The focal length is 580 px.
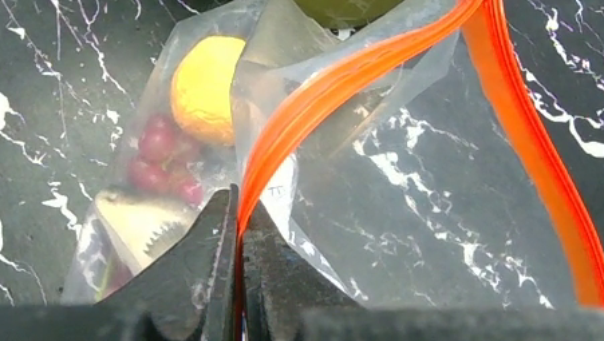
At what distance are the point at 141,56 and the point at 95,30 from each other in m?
0.035

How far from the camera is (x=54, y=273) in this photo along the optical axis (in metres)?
0.316

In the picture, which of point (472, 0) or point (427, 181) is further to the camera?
point (427, 181)

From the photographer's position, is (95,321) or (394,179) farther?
(394,179)

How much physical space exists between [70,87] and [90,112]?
0.070ft

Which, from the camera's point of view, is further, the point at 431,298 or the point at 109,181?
the point at 431,298

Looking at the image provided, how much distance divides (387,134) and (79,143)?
20.2 centimetres

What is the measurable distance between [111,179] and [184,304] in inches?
10.85

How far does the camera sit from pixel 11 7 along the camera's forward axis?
35.2 centimetres

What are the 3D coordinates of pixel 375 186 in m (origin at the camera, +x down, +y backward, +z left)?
(0.010, -0.389, -0.047)

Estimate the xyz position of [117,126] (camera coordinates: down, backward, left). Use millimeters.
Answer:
(-27, -349, 115)

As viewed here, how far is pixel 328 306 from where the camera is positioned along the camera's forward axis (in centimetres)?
8.1

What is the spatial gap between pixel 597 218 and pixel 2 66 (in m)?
0.412

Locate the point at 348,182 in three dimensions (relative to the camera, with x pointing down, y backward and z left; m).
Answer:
(0.007, -0.385, -0.030)

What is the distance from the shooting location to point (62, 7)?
362mm

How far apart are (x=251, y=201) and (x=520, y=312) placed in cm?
9.1

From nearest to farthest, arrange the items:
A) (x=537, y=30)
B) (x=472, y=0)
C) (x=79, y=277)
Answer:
(x=472, y=0)
(x=79, y=277)
(x=537, y=30)

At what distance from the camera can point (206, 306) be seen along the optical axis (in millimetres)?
82

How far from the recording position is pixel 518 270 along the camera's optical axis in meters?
0.397

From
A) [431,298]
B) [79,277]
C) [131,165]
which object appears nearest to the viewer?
[79,277]

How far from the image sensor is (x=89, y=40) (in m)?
0.360

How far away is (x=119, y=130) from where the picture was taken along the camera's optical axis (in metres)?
0.349

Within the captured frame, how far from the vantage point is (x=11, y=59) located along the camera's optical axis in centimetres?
34.3
